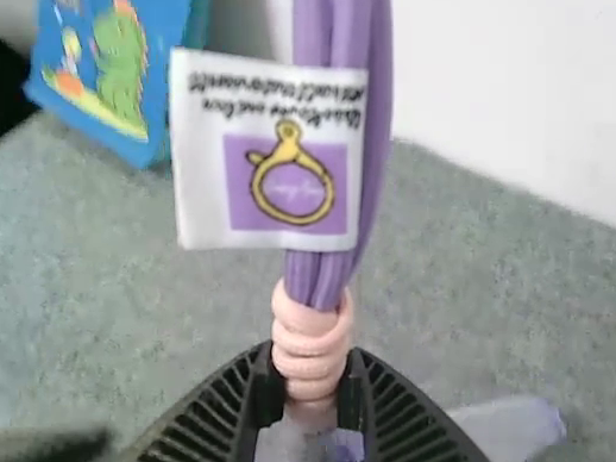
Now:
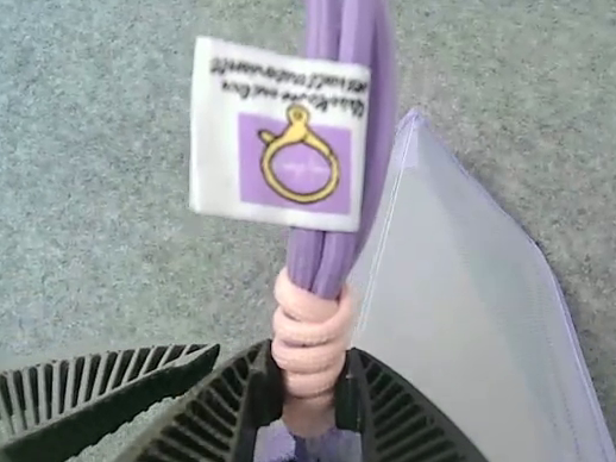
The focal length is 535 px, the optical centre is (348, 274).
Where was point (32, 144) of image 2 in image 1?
out of view
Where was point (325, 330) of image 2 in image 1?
moved
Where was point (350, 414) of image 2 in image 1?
on the gripper
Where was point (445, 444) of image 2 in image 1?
on the gripper
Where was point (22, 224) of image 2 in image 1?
out of view
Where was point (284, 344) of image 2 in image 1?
on the gripper
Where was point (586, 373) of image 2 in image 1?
out of view
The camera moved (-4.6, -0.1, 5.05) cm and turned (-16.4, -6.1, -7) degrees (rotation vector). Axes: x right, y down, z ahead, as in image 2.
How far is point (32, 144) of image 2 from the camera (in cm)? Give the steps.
In image 1: out of view, so can't triangulate
Depth ≈ 39.5 cm
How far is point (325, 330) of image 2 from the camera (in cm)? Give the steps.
In image 1: it moved, so can't triangulate
Depth ≈ 10.0 cm
